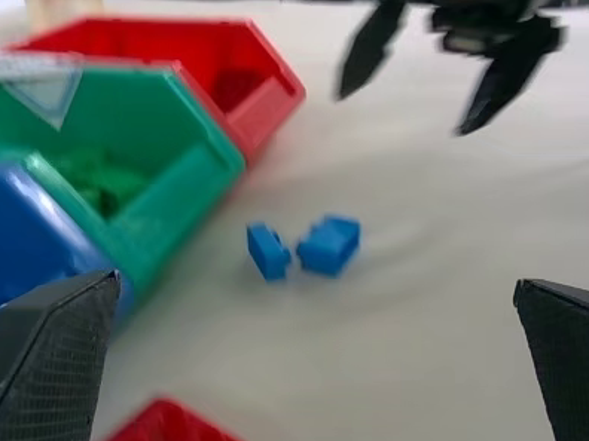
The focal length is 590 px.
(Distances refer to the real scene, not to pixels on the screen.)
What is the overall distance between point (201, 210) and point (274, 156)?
129mm

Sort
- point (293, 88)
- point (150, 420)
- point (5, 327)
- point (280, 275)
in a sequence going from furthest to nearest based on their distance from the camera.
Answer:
point (293, 88), point (280, 275), point (150, 420), point (5, 327)

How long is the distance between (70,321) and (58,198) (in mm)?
132

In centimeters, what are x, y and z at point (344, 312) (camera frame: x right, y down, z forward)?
(2.0, 3.9, 24.4)

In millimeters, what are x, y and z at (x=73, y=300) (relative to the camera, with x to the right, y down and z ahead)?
(-31, 11, 79)

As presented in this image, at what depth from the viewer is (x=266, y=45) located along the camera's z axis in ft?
1.172

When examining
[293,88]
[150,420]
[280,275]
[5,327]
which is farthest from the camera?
[293,88]

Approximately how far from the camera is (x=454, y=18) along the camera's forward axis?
0.317m

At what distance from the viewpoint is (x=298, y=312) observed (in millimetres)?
245

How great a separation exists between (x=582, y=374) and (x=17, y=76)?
0.317 meters

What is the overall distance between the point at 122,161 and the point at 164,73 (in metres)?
0.059

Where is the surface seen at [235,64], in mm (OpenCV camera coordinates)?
(-37, -97, 371)

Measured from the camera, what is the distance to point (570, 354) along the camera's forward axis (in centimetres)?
8.4

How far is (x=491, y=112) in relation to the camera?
334 mm

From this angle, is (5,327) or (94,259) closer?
(5,327)

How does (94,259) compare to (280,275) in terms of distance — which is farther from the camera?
(280,275)

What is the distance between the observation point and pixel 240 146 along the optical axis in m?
0.302

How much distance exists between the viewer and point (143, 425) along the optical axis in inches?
6.57

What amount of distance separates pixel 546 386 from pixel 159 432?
113 millimetres

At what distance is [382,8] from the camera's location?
34.7cm

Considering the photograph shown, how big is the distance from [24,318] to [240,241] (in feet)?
0.733

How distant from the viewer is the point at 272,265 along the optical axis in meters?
0.259
